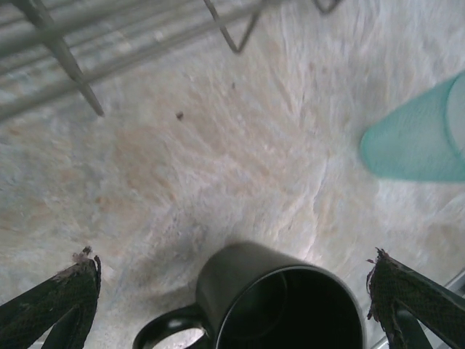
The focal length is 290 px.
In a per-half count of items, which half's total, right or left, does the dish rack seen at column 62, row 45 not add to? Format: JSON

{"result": "right"}

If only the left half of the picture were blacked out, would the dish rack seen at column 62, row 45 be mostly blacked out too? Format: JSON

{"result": "yes"}

